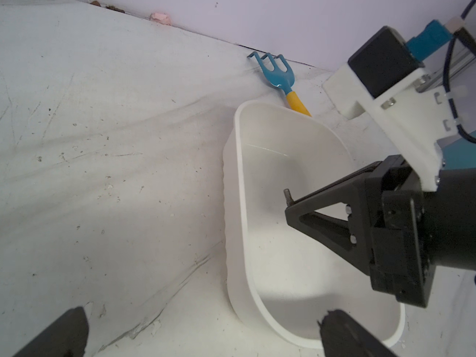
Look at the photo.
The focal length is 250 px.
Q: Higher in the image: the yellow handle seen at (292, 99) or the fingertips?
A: the yellow handle seen at (292, 99)
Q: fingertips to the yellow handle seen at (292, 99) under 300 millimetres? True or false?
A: false
